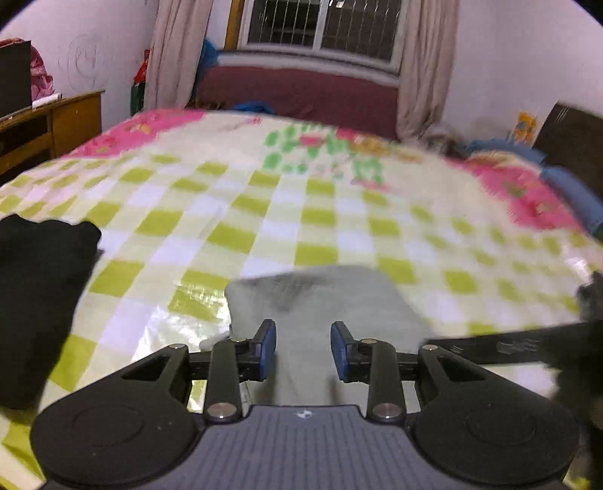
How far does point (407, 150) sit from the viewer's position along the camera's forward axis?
1007 mm

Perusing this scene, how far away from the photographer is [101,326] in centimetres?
21.1

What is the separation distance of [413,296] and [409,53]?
2.034m

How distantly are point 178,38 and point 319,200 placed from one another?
2.139 meters

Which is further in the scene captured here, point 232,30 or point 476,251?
point 232,30

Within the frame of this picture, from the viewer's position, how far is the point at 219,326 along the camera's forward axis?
0.777 feet

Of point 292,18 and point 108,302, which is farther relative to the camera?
point 292,18

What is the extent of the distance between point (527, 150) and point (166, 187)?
139.2 centimetres

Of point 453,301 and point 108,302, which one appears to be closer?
point 108,302

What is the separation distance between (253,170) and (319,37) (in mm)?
2019

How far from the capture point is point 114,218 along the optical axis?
0.338 meters

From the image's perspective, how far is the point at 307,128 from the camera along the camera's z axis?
99.3cm

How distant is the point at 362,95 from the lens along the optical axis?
1.755 m

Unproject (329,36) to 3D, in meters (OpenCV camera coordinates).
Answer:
(0.218, -1.817, 1.739)

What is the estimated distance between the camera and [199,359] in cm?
9.9

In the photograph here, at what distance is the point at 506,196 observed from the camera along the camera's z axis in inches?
28.09

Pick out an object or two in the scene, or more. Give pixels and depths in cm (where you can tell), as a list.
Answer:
- wooden desk [49, 124]
- barred window [320, 26]
- dark red sofa [301, 94]: 178.4 cm
- black garment [41, 297]
- white wall [87, 49]
- bed [263, 210]: 43.3 cm

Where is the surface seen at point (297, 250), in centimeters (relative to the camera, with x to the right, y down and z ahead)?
(-0.7, -1.3, 36.1)
